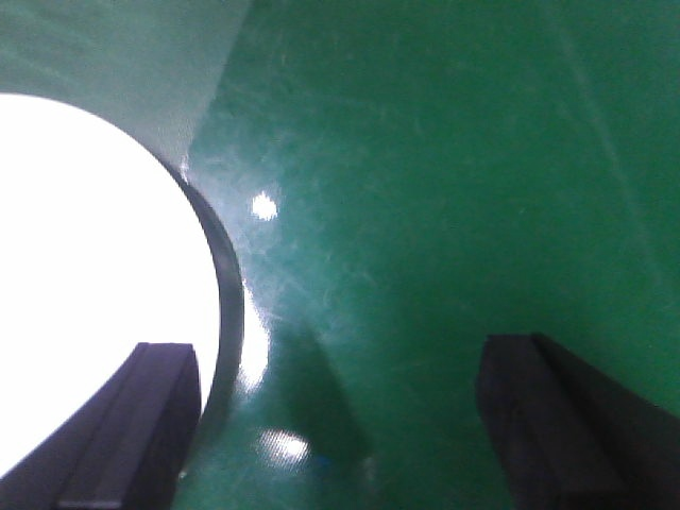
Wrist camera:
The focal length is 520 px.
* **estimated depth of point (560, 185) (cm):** 23.0
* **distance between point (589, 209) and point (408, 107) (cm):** 8.9
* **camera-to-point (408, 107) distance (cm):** 23.7
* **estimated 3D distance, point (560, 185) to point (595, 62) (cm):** 6.0
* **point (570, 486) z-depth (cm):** 7.2
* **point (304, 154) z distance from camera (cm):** 23.4
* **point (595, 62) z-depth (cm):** 23.9
